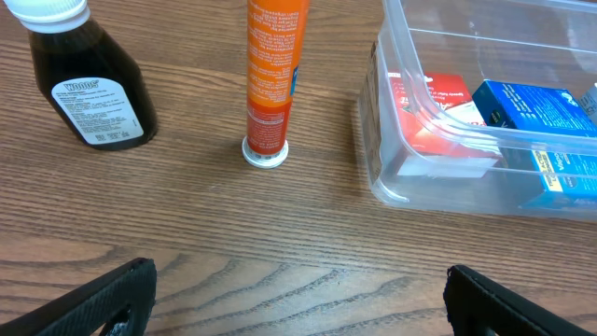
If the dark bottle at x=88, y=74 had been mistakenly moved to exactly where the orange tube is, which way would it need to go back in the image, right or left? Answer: left
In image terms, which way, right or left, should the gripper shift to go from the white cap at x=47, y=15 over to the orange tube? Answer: right
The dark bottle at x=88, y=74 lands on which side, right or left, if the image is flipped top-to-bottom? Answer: left
